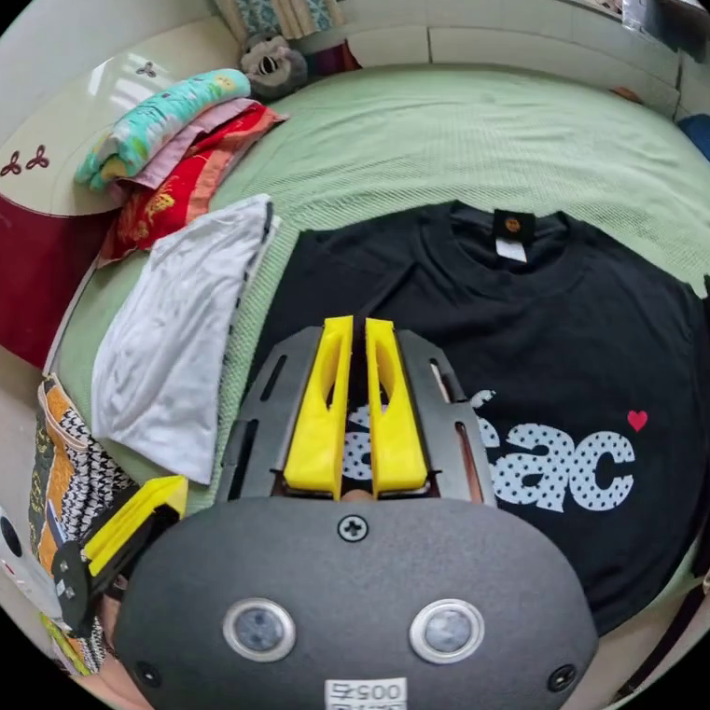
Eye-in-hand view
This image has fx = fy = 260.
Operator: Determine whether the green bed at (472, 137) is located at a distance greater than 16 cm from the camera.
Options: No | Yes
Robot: Yes
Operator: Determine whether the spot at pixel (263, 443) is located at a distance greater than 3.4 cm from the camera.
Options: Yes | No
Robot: Yes
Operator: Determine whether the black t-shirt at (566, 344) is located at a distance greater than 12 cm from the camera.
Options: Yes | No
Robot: Yes
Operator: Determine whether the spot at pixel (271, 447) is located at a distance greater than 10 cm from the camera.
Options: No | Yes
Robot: No
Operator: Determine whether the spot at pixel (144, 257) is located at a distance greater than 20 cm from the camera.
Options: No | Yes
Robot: Yes
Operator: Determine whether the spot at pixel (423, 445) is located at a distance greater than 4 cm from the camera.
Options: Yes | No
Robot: Yes
